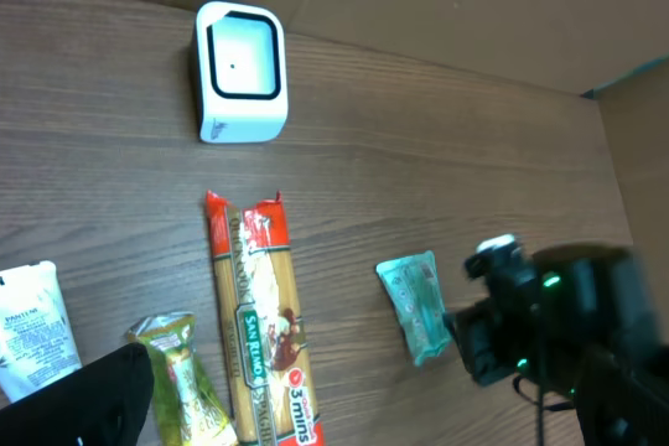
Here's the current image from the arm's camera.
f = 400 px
real length of the teal packet at 409,273 (cm) ... 13.6
which nearer the teal packet at 409,273 or the tube at 15,328 ... tube
